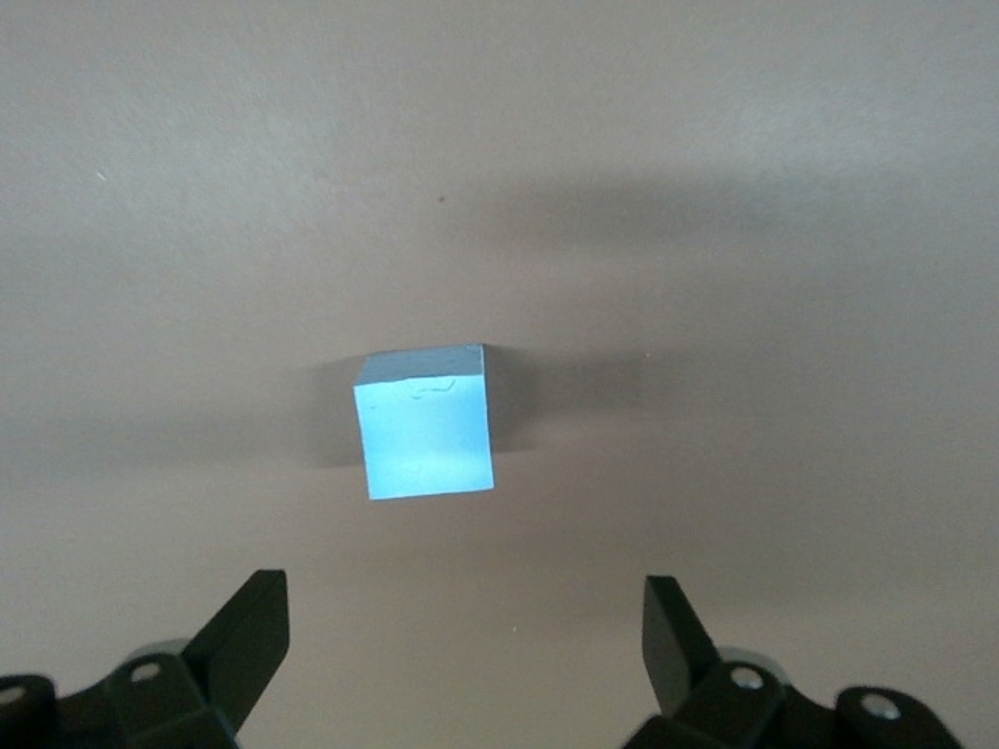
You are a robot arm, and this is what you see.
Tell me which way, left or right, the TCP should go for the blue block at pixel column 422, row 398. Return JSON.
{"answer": "left"}
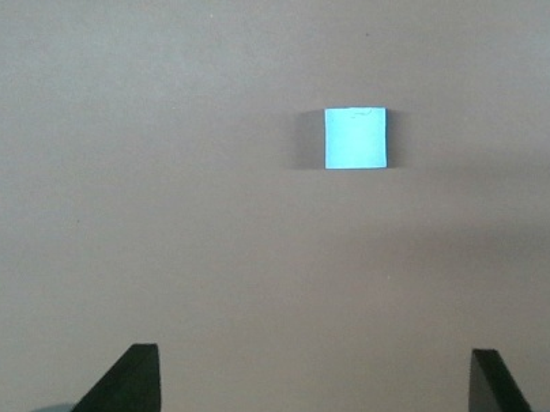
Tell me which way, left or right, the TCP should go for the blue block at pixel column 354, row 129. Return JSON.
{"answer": "right"}
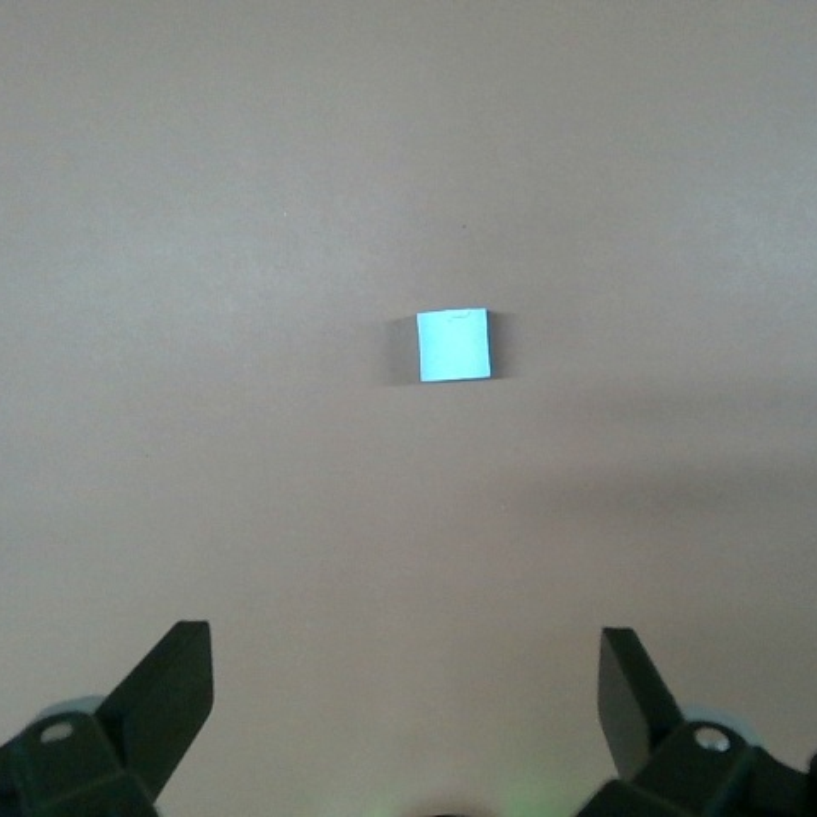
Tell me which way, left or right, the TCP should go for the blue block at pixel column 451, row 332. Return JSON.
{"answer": "right"}
